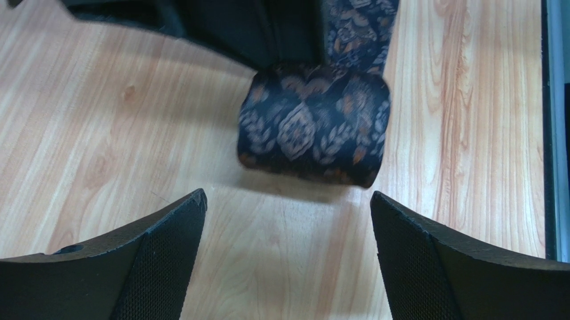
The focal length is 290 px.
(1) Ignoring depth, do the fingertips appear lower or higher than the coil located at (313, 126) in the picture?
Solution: lower
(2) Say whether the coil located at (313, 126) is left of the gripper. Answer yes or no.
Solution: no
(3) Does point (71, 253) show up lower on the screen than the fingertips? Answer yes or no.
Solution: yes
